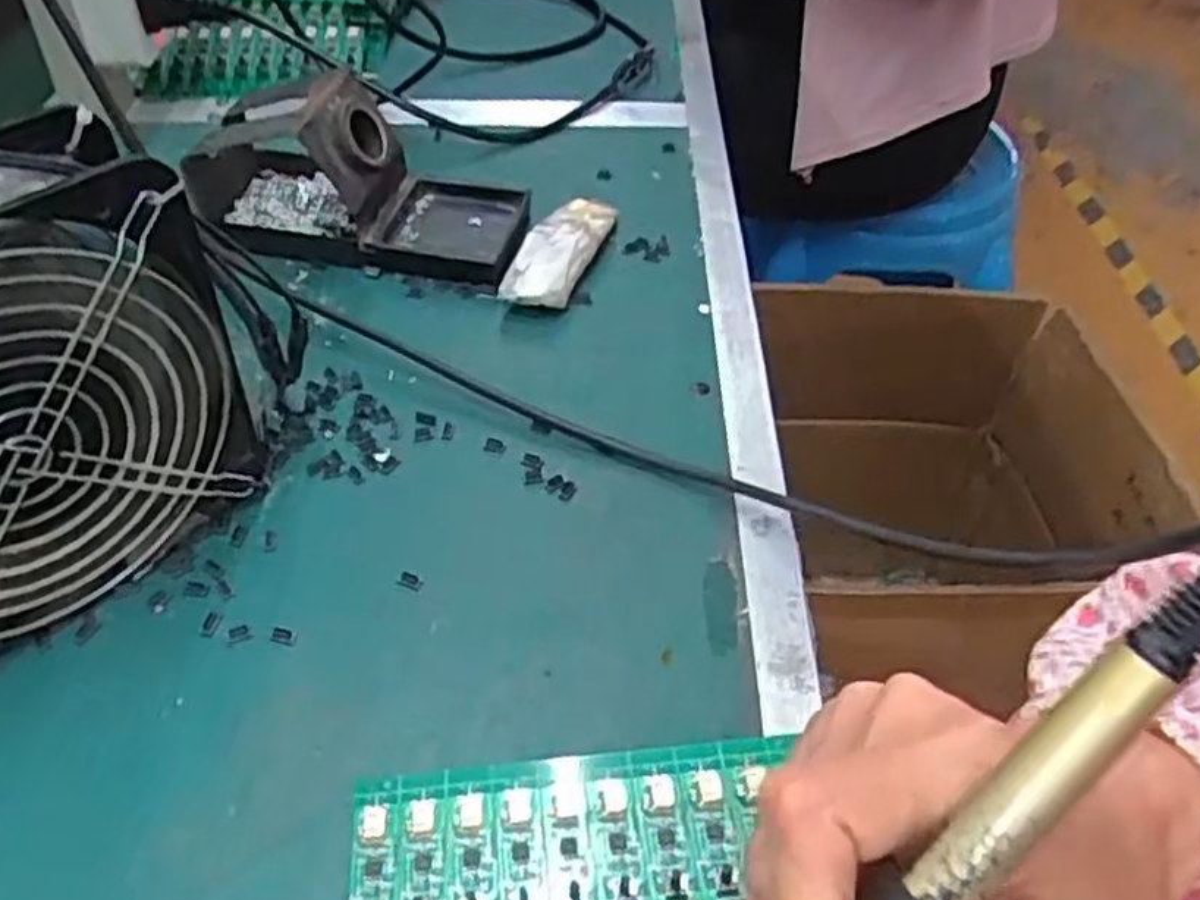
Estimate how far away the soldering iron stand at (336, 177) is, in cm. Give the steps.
Edge pixels: (232, 109), (497, 287)
Physical span ≈ 15.7 cm
Span in the image = √((497 - 232)² + (287 - 109)²) = 319 px
Focal length ≈ 990 px
Distance = focal length · physical span / span in the image = 990 · 15.7 / 319 = 48.7 cm
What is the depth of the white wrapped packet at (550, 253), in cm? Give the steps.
Edge pixels: (589, 199), (524, 306)
Physical span ≈ 6.1 cm
Span in the image = √((589 - 524)² + (306 - 199)²) = 125 px
Distance = focal length · physical span / span in the image = 990 · 6.1 / 125 = 48.3 cm
